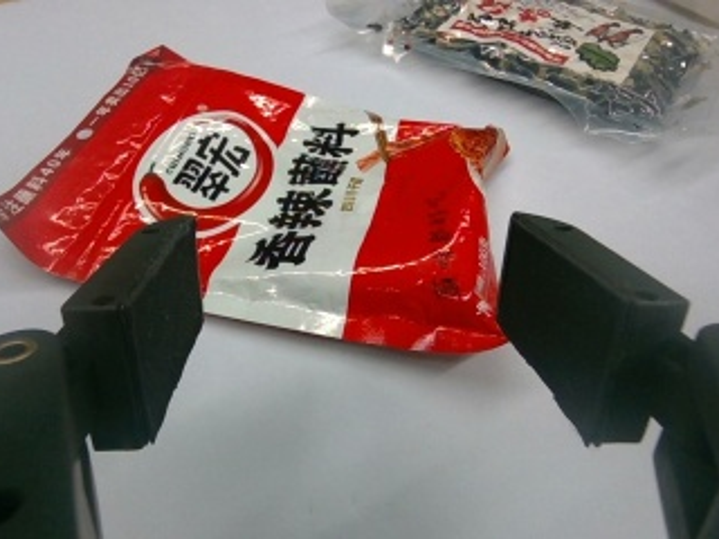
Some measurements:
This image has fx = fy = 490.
<question>Which of the spot at x=371, y=272 or the spot at x=675, y=214 is the shorter distance from the camera?</question>
<answer>The spot at x=371, y=272.</answer>
<question>What is the true 3D distance from the spot at x=108, y=463 to the spot at x=201, y=131?</question>
<answer>0.167 meters.</answer>
<question>I'm trying to figure out if the spot at x=201, y=131 or the spot at x=120, y=495 is closer to the camera. Which?</question>
<answer>The spot at x=120, y=495.</answer>
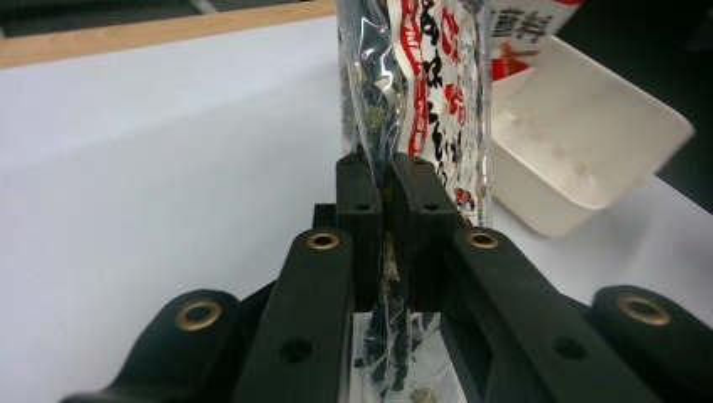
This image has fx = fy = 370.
<question>Which of the spot at x=229, y=249 or the spot at x=337, y=274 is the shorter distance from the camera?</question>
<answer>The spot at x=337, y=274.</answer>
<question>What is the true 3D distance from the spot at x=369, y=111 to the spot at x=315, y=235?</question>
<answer>0.054 meters.</answer>
<question>I'm trying to figure out if the spot at x=369, y=111 or the spot at x=456, y=334 is closer to the camera. Which?</question>
<answer>The spot at x=456, y=334.</answer>
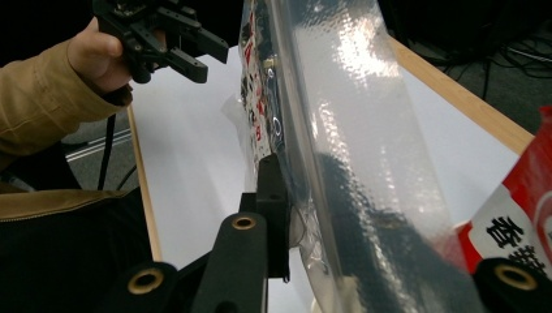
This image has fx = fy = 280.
<question>Which of the spot at x=486, y=71 or the spot at x=152, y=35 is the shorter distance from the camera?</question>
<answer>The spot at x=152, y=35.</answer>
<question>What is the true 3D distance from the spot at x=529, y=214 to the spot at x=426, y=111?</question>
<answer>0.279 meters.</answer>
<question>I'm trying to figure out if the spot at x=350, y=194 or the spot at x=426, y=111 is closer to the camera. Which?</question>
<answer>The spot at x=350, y=194.</answer>
